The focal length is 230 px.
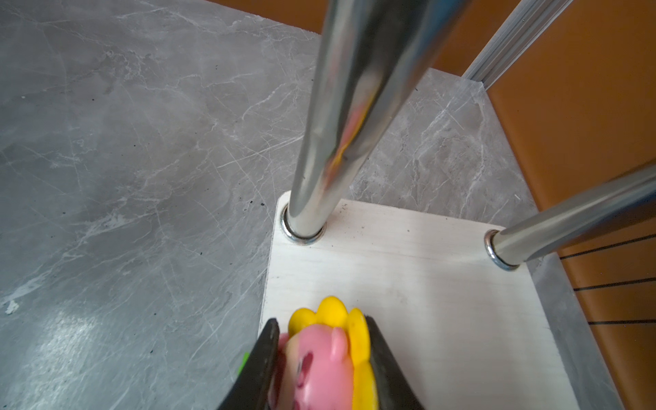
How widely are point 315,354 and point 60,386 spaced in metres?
0.178

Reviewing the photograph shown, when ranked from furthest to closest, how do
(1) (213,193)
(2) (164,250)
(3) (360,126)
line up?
(1) (213,193)
(2) (164,250)
(3) (360,126)

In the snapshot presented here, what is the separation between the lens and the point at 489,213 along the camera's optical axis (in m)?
0.289

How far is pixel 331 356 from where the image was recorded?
0.243 feet

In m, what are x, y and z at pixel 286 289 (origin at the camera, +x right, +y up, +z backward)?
(-0.019, -0.049, -0.132)

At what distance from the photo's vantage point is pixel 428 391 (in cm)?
12.6

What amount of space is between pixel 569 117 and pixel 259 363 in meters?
0.476

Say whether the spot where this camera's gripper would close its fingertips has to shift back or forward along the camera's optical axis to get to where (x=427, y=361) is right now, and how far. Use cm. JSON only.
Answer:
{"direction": "forward", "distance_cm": 3.8}

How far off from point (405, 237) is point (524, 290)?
0.097 m

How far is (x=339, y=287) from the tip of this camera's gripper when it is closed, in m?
0.047

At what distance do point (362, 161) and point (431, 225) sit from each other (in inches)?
4.63

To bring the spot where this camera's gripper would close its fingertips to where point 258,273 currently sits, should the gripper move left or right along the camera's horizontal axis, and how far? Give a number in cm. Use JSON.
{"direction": "left", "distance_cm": 5.1}

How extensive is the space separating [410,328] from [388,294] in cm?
2.1

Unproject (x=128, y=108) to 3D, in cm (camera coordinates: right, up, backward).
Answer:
(-19.5, 8.6, -23.4)

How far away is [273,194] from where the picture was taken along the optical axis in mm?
230

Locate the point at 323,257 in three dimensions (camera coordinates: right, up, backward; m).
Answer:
(0.002, -0.035, -0.145)

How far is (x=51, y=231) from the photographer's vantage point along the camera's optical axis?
6.78 inches

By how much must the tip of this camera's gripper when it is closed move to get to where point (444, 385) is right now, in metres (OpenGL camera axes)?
(0.071, -0.048, -0.035)

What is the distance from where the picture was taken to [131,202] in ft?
0.639

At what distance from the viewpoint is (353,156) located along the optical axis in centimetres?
8.3

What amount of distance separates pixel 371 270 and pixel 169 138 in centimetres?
22.4

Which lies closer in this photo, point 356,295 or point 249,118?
point 356,295

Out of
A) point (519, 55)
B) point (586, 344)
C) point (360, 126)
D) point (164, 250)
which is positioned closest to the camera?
point (360, 126)

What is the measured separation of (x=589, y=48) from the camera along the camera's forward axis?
1.032 ft

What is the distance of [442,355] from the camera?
5.35 inches

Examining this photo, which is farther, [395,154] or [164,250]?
[395,154]

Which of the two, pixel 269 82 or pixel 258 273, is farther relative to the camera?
pixel 269 82
